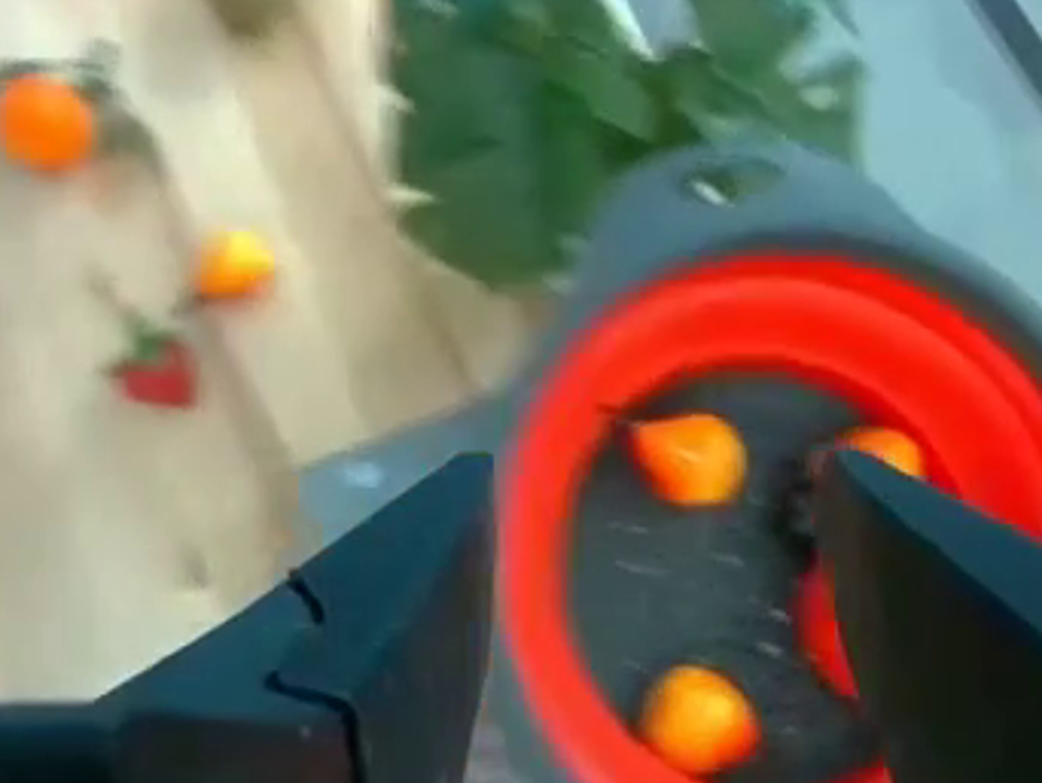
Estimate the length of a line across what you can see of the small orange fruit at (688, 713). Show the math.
Real size: about 3.3 cm
Edge pixels: (658, 682), (735, 760)
Size in pixels = sqrt((735 - 658)^2 + (760 - 682)^2) = 110 px
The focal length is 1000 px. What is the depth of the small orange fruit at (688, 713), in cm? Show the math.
Distance from the camera = focal length * real size / size in pixels = 1000 * 3.3 / 110 = 30.0 cm
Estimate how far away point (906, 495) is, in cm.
9.2
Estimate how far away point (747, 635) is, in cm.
32.6
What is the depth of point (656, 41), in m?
0.325
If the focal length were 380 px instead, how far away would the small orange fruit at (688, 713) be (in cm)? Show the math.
Distance from the camera = focal length * real size / size in pixels = 380 * 3.3 / 110 = 11.4 cm
